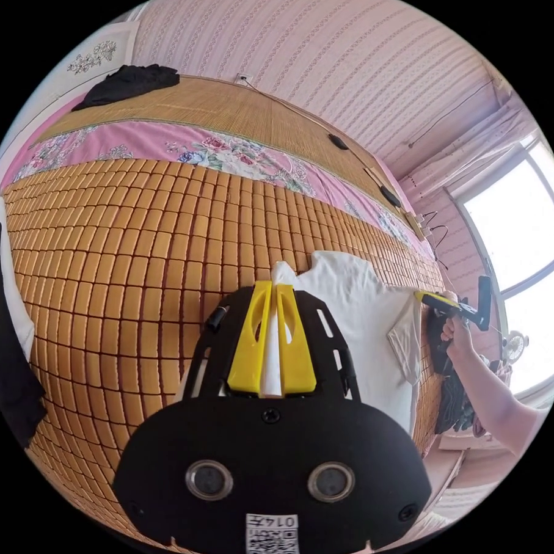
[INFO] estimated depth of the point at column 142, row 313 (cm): 16.8
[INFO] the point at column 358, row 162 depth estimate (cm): 80.6
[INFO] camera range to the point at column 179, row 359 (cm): 17.2
